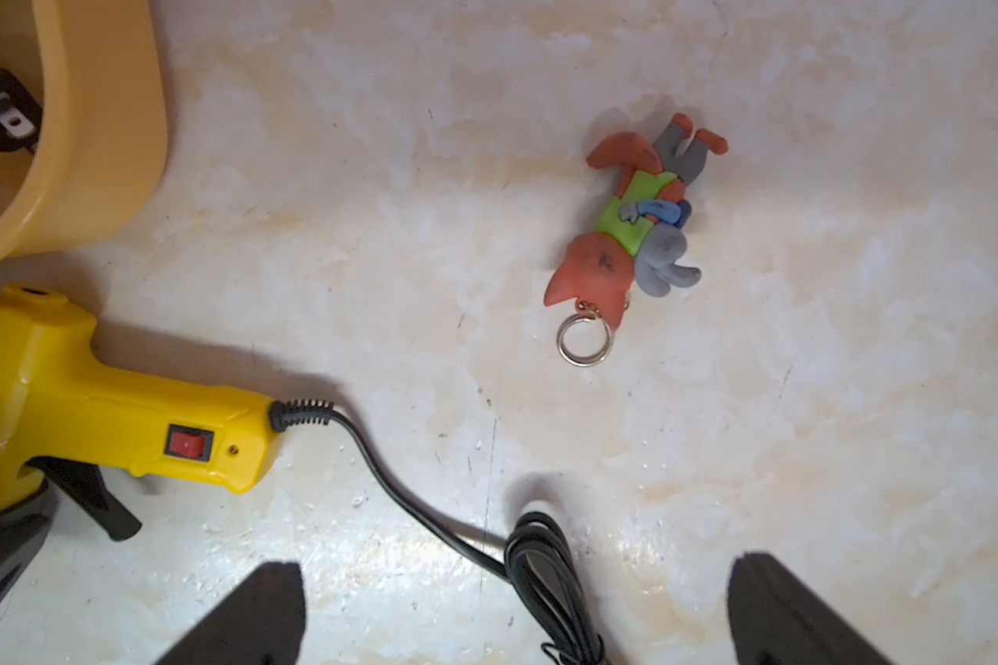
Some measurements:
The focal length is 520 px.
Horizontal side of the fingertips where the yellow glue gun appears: left
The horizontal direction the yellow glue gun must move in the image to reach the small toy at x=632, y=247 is right.
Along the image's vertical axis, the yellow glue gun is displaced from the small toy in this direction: down.
